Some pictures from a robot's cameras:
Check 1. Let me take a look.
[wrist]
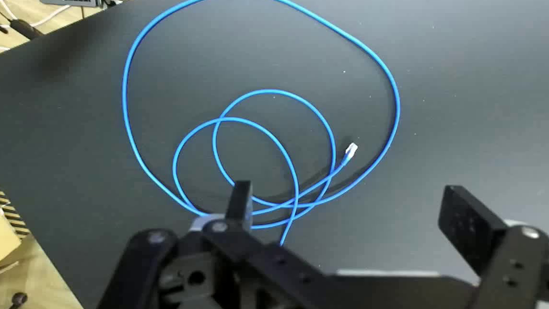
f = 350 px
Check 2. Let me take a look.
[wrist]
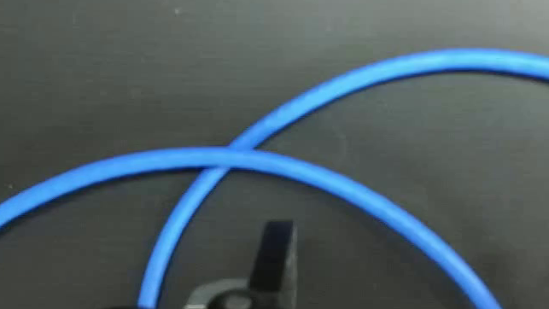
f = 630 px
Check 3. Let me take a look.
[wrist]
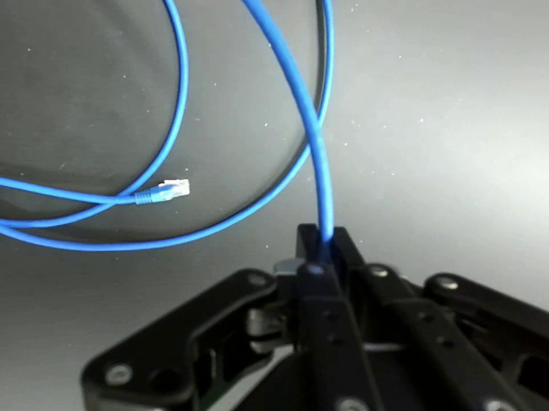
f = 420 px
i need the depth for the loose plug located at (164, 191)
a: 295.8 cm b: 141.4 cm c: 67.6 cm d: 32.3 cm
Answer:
d
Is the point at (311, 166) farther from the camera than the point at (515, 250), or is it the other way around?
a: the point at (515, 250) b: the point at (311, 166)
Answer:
a
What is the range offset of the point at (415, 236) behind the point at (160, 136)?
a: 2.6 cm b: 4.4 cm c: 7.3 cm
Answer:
c
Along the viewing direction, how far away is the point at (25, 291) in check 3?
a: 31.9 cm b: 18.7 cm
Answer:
a
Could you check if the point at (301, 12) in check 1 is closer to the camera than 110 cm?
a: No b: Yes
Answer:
b
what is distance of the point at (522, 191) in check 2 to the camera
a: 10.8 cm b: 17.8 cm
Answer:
b
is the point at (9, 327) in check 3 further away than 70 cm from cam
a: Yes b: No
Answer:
b
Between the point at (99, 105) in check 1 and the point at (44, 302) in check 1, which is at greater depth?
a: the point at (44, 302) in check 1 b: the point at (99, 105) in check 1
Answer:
a
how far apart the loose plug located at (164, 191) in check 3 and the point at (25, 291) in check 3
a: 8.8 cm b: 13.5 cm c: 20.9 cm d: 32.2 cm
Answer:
b
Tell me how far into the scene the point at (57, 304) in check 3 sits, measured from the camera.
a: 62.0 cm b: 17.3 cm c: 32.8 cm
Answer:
c
